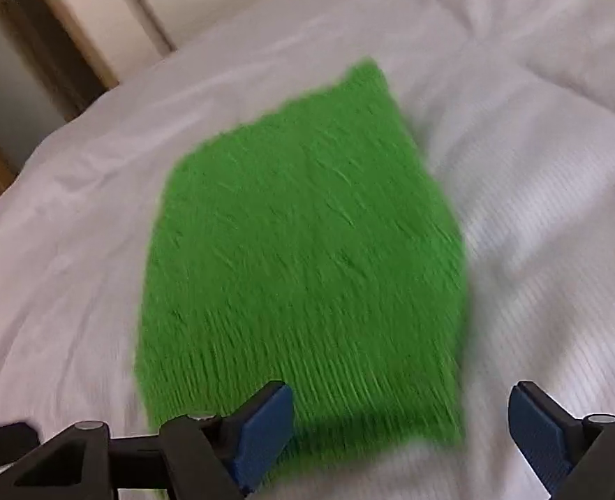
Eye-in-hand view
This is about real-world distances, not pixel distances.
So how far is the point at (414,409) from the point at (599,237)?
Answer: 4.7 inches
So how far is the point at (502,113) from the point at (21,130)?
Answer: 139.9 inches
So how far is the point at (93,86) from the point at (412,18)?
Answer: 128.6 inches
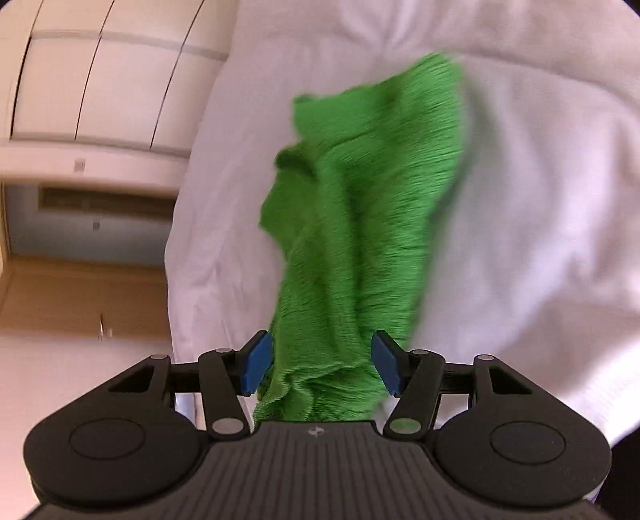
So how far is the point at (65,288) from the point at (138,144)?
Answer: 46.2 inches
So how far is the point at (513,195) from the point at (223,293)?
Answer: 21.8 inches
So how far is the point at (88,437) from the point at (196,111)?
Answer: 85.5 inches
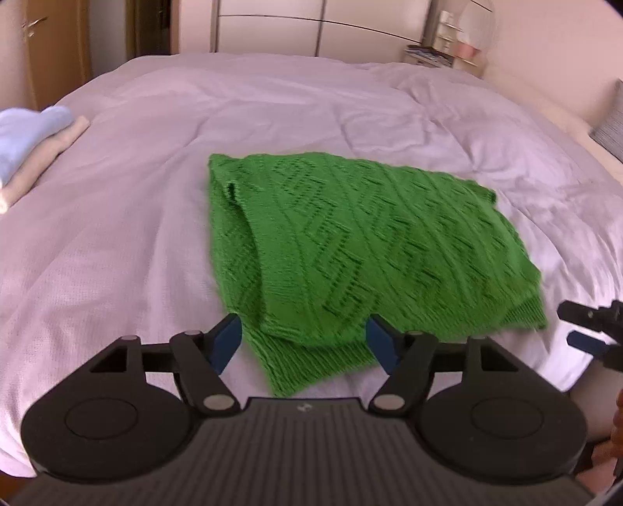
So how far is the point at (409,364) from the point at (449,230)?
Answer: 10.0 inches
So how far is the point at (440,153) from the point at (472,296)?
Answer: 16.8 inches
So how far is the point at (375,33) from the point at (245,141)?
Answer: 78.0 inches
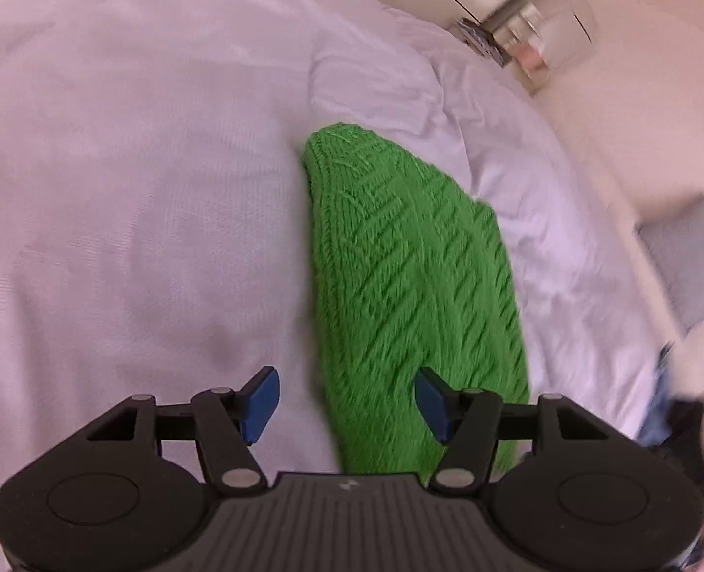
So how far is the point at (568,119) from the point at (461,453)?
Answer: 65.2 inches
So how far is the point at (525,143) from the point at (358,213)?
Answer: 24.1 inches
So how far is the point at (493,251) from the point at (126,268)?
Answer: 11.8 inches
